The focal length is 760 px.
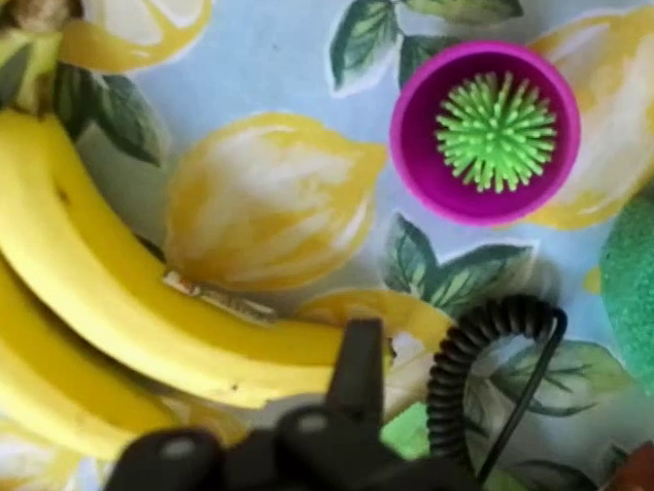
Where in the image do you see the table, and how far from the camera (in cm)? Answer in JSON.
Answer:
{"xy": [268, 68], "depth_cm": 27.1}

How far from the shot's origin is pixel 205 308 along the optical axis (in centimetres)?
28.2

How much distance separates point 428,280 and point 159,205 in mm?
105

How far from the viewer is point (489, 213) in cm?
25.0

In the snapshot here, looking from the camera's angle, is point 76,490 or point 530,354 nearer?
point 530,354

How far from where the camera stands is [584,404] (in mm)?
306

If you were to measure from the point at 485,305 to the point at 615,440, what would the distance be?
91mm

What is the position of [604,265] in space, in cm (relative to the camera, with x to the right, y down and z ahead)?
(10.4, 0.8, 27.3)

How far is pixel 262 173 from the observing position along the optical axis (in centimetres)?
28.6

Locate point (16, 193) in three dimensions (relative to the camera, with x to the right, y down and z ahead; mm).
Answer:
(-100, -17, 266)

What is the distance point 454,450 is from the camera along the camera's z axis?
29.4 cm

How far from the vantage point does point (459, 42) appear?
0.258m

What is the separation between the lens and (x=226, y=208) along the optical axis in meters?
0.293

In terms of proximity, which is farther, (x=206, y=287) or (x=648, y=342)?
(x=206, y=287)

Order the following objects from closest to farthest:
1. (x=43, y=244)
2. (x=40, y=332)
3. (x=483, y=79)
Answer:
(x=483, y=79) → (x=43, y=244) → (x=40, y=332)

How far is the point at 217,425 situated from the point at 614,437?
17.0 centimetres

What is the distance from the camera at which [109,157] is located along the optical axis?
11.45 inches

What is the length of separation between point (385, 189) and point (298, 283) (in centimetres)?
5.2
